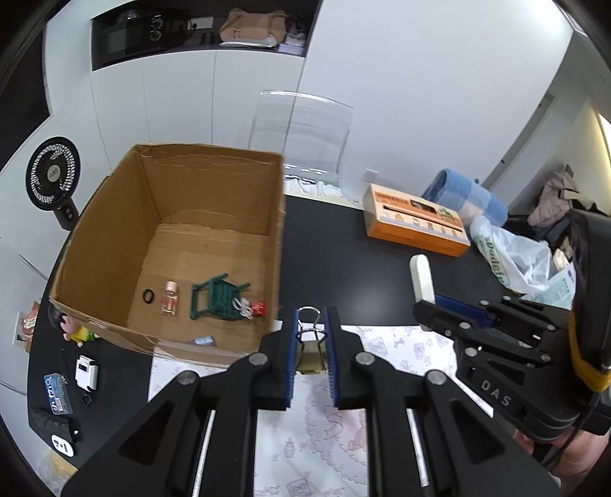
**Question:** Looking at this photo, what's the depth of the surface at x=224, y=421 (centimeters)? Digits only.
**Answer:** 5.0

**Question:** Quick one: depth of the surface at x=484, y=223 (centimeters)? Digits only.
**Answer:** 70.4

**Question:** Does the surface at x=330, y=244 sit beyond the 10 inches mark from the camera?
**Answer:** yes

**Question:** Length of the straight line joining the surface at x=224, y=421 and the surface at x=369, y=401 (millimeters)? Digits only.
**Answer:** 46

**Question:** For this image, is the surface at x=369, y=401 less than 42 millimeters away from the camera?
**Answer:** no

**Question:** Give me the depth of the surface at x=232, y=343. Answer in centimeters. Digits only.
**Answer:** 36.6

